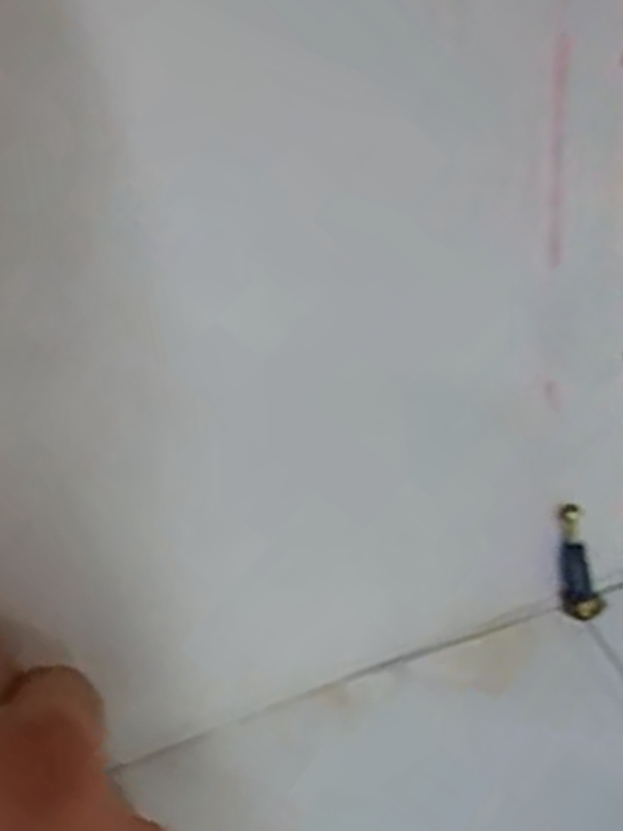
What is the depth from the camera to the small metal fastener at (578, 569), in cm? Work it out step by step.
Edges: (559, 506), (589, 620)
True size across the line of sight: about 3.0 cm
Apparent size = sqrt((589 - 559)^2 + (620 - 506)^2) = 118 px
Focal length: about 1260 px
Distance from the camera = focal length * true size / apparent size = 1260 * 3.0 / 118 = 32.0 cm
